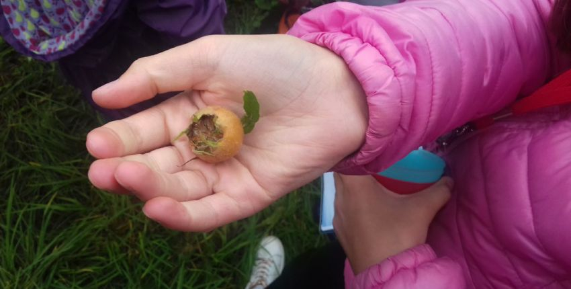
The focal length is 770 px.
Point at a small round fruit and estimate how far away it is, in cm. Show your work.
Location: (215, 134)
Edges: (207, 106), (223, 160)
Apparent span = √((223 - 207)² + (160 - 106)²) = 56 px
True span ≈ 3.0 cm
Depth = focal length × true span / apparent span = 770 × 3.0 / 56 = 41.2 cm
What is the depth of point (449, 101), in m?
0.413
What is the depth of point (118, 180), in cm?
36.5
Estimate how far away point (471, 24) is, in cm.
41.8
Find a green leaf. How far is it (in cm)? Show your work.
Location: (250, 111)
Edges: (249, 132), (251, 91)
Apparent span = √((251 - 249)² + (132 - 91)²) = 41 px
True span ≈ 2.1 cm
Depth = focal length × true span / apparent span = 770 × 2.1 / 41 = 39.4 cm
